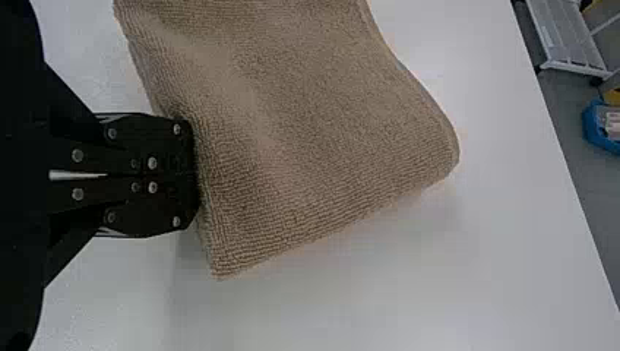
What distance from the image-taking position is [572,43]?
160.2 cm

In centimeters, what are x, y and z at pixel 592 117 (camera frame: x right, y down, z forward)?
(133.9, -27.2, 151.4)

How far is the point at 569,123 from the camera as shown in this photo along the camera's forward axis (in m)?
1.504

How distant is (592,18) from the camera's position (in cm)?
173.0

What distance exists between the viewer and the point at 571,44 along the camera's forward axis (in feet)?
5.235

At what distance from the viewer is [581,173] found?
139.2 centimetres

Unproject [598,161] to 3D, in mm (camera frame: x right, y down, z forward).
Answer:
(1310, -58, 1451)

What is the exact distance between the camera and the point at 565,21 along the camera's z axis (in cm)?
166.0

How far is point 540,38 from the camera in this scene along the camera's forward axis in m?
1.631

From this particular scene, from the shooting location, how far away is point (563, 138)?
1457 mm

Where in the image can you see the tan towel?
(307, 116)
